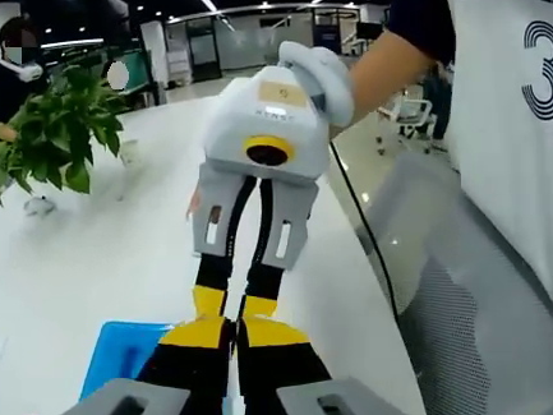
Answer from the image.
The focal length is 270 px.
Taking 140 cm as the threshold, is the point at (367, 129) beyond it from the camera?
yes
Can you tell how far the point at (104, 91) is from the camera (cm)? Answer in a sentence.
The distance from the camera to the point at (104, 91) comes out to 49 cm.
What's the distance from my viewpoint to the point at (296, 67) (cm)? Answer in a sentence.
From the viewpoint of this photo, the point at (296, 67) is 14 cm away.
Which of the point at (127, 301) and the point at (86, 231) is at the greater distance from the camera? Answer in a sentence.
Ranking the point at (127, 301) and the point at (86, 231) by depth, the farther comes out as the point at (86, 231).
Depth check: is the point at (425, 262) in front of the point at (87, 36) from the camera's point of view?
yes
